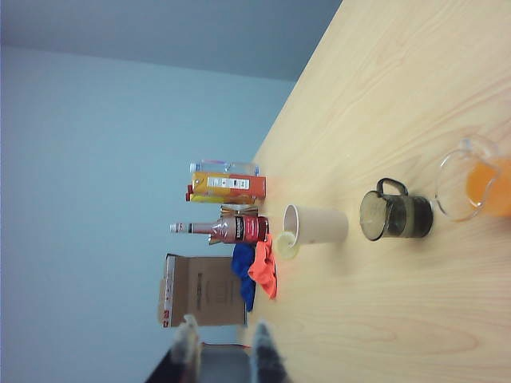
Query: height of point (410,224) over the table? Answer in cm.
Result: 2.7 cm
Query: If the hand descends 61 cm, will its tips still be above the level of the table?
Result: No
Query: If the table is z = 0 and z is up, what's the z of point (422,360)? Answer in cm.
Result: 0.0 cm
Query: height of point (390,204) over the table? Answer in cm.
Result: 4.7 cm
